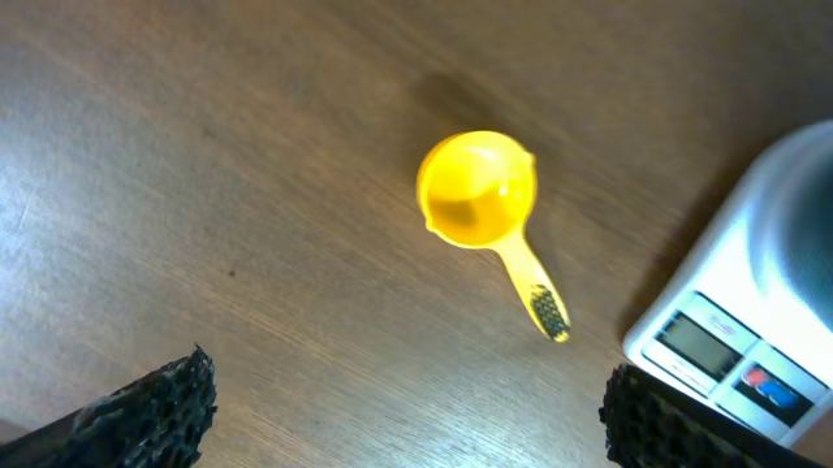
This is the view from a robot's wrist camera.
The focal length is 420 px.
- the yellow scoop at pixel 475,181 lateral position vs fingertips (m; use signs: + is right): +0.035
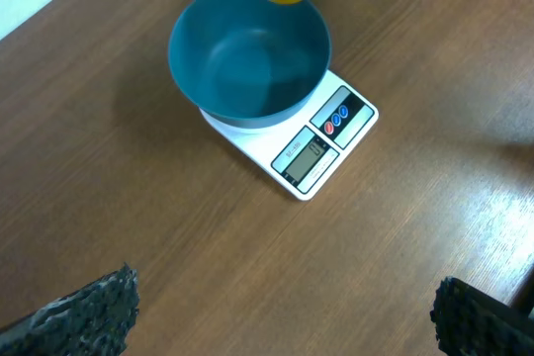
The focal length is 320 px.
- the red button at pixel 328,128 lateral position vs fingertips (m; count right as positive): +0.046
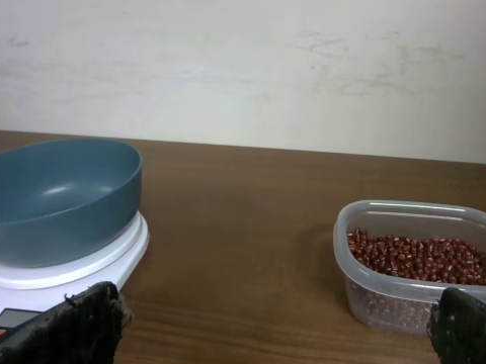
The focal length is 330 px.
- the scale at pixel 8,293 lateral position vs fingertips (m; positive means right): -0.239
